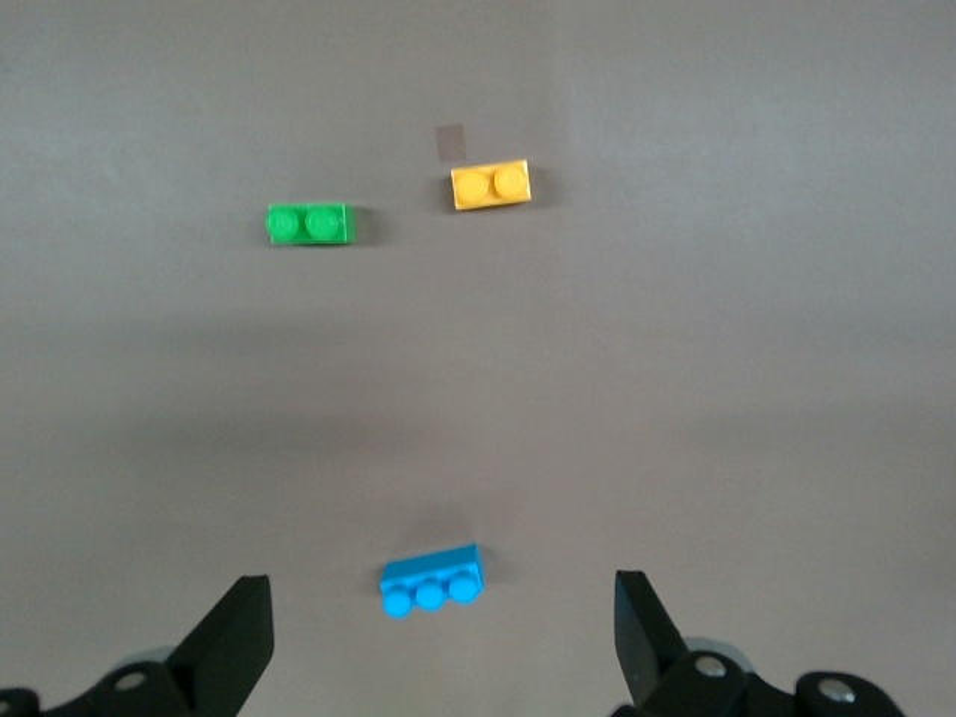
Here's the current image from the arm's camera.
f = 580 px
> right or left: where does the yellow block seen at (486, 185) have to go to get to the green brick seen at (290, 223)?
left
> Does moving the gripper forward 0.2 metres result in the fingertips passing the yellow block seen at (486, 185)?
no
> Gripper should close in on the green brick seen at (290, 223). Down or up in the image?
up
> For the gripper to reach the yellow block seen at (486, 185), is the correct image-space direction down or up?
up
